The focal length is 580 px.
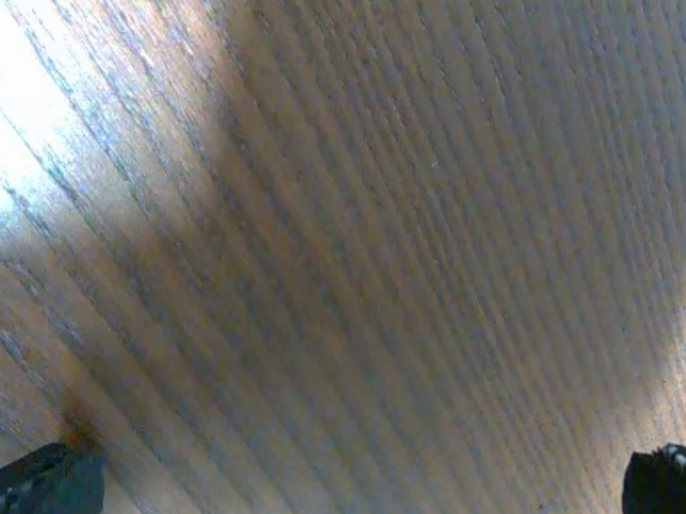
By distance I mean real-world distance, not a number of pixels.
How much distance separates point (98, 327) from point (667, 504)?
0.310ft

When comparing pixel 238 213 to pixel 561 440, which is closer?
pixel 238 213

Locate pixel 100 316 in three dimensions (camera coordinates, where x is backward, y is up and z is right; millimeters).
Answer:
(-94, -10, -39)

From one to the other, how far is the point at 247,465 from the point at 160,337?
32 mm

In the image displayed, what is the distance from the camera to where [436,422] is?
125 mm

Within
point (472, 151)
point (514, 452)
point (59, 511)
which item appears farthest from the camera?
point (514, 452)

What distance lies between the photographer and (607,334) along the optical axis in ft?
0.445

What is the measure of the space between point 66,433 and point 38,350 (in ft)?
0.052

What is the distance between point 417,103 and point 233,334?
0.052 metres

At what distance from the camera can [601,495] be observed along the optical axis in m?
0.153

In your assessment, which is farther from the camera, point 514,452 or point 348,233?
point 514,452

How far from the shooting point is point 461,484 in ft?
0.436

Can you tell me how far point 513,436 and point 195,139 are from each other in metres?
0.098

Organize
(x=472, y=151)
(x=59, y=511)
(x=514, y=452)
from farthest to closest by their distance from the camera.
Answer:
(x=514, y=452), (x=472, y=151), (x=59, y=511)

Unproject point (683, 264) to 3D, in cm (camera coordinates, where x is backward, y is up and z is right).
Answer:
(-13.8, -0.2, 8.4)

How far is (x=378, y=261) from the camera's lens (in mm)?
108

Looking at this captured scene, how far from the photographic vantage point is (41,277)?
0.089 m

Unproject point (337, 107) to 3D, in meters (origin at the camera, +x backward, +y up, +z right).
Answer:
(-0.097, 0.025, -0.001)

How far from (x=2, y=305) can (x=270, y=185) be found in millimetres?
45

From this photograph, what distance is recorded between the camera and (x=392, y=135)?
0.335ft

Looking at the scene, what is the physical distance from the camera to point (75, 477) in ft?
0.306

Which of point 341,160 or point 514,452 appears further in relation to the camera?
point 514,452

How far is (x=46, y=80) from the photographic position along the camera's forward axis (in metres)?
0.082
